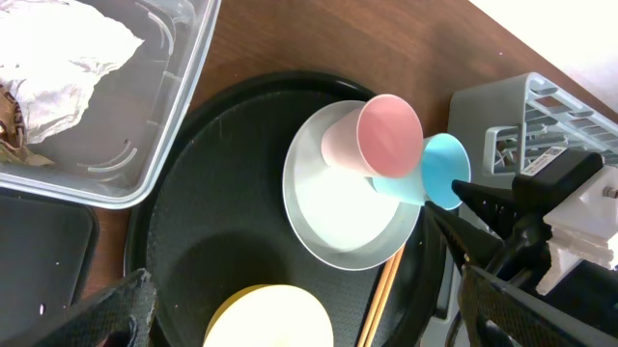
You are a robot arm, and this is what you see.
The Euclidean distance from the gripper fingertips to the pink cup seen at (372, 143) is 20.7cm.
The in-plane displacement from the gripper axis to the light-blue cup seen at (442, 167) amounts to 14.0cm right and 6.7cm down.
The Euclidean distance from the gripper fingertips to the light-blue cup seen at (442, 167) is 27.8cm.
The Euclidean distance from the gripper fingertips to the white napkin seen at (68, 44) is 25.1cm.
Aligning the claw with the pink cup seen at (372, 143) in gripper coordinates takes 5.6cm right and 2.8cm down.
